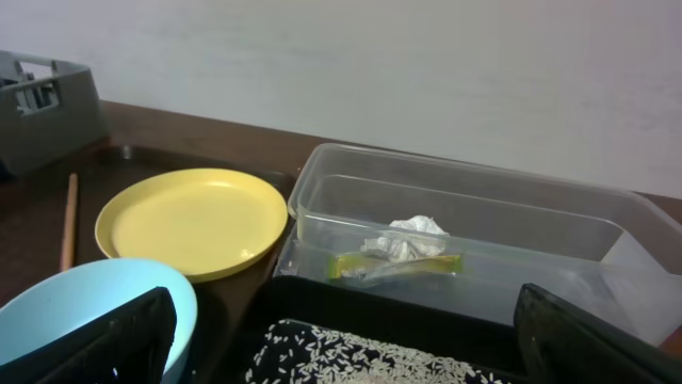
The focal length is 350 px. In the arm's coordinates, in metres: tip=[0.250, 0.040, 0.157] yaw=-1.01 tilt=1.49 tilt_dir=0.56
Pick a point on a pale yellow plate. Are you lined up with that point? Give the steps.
Pale yellow plate: pixel (197, 219)
Spot straight below the gripper: below the image
Offset right in the image ≈ -0.144 m
Offset up in the image ≈ 0.246 m
Image right, in the arm's axes = (cos(yaw), sin(yaw)) = (cos(-1.01), sin(-1.01)) = (0.532, -0.847)
Image up, in the arm's axes = (-sin(yaw), cos(yaw)) = (0.847, 0.532)
Move = offset right * image right + offset up * image up = -0.144 * (0.532, -0.847) + 0.246 * (0.847, 0.532) = (0.132, 0.253) m
Goal = tip + move = (0.250, 0.040) + (0.132, 0.253) = (0.382, 0.293) m
Length of the move = sqrt(0.132^2 + 0.253^2) = 0.285 m
Lined up (within 0.02 m)? 0.285 >= 0.02, so no
